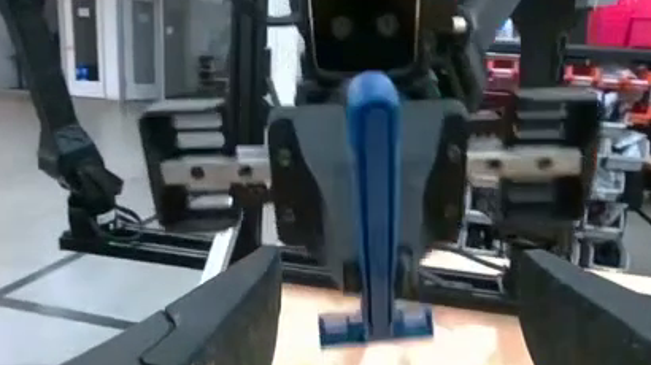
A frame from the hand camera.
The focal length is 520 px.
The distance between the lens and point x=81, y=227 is 728 mm.
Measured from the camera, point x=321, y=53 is 193 mm away.
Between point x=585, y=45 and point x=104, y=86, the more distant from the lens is point x=104, y=86.
